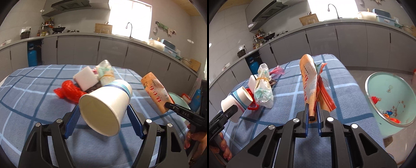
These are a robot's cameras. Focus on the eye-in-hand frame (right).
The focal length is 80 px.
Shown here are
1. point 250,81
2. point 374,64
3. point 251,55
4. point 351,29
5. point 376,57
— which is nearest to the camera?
point 250,81

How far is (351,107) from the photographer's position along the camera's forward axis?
14.8 centimetres

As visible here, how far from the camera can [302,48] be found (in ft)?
3.842

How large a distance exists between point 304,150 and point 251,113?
215 mm

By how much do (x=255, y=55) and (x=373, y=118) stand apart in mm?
2258

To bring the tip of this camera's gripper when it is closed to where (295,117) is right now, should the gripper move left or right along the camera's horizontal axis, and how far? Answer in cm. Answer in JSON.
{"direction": "left", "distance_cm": 3.7}

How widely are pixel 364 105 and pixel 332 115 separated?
2.97 inches

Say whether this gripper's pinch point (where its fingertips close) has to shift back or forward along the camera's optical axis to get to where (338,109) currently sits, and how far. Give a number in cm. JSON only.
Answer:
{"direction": "forward", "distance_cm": 2.7}

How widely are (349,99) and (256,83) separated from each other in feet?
0.887

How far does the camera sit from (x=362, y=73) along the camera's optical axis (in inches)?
40.11

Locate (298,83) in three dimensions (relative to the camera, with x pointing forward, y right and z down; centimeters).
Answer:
(27.3, -4.5, -0.5)

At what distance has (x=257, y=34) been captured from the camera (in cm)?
159.4

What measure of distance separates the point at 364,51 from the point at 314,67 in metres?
1.106

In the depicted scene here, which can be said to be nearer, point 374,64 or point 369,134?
point 369,134

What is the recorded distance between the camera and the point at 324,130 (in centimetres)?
6.4

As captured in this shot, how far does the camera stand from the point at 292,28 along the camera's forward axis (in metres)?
1.473

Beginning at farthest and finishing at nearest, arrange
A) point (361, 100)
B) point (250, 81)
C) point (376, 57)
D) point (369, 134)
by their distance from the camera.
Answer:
1. point (376, 57)
2. point (250, 81)
3. point (361, 100)
4. point (369, 134)

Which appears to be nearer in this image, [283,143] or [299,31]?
[283,143]

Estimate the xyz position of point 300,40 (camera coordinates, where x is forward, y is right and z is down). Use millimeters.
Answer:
(1099, -166, -688)

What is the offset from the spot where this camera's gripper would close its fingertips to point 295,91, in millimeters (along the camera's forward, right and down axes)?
(110, -48, -16)

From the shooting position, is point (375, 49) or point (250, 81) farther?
point (375, 49)

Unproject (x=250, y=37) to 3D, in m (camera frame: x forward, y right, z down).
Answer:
(1.528, -1.817, -1.411)

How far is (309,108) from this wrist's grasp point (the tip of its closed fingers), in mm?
23

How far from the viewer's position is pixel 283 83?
0.296 meters

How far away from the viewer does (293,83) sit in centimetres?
27.9

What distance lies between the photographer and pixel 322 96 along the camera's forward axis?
0.397 feet

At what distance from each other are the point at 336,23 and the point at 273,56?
132.1 centimetres
